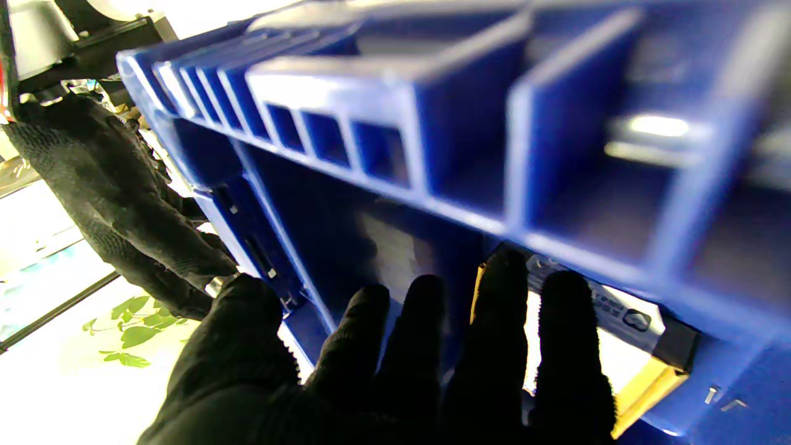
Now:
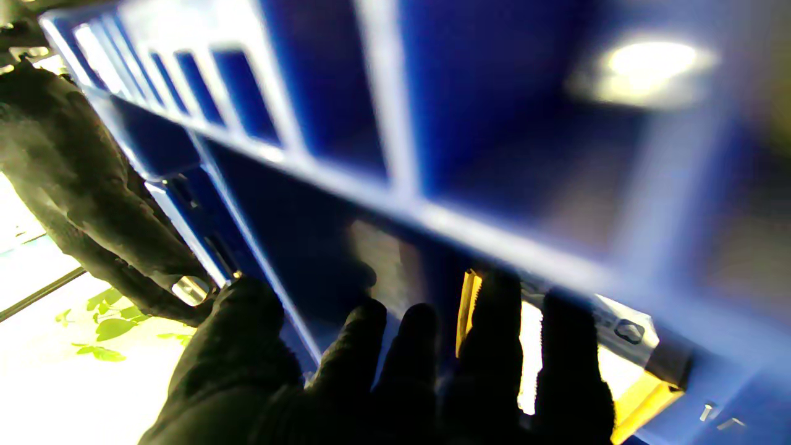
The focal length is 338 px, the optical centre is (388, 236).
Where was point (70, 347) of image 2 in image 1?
[98, 354]
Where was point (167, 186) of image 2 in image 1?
[213, 195]
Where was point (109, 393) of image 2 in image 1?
[136, 398]
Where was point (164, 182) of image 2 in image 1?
[210, 190]
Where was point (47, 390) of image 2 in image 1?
[77, 396]
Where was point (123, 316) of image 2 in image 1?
[146, 323]
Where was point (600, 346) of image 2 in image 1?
[605, 332]
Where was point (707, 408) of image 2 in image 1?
[711, 391]
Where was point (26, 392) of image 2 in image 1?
[57, 398]
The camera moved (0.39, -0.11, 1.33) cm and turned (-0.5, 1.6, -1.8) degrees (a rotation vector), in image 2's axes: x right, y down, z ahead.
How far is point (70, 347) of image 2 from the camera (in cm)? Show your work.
Match in image 1: (98, 354)
Lens distortion: small
Without the rotation = (98, 354) rotated by (0.5, -1.6, 1.8) degrees = (78, 344)
Disparity in x = 78 - 70 = 8 px, too small to triangulate
Depth ≈ 61.0 cm
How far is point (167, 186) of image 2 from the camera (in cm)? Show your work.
Match in image 1: (213, 195)
Lens distortion: small
Without the rotation = (213, 195) rotated by (0.5, -1.6, 1.8) degrees = (202, 186)
Disparity in x = 202 - 167 = 35 px
Pixels from centre = 202 - 388 = -186 px
Depth = (focal length * move right - pixels from centre * move ahead) / disparity = (338 * 0.39 - (-186) * 1.33) / 35 = (131.82 - (-247.38)) / 35 = 379.2 / 35 = 10.8 cm
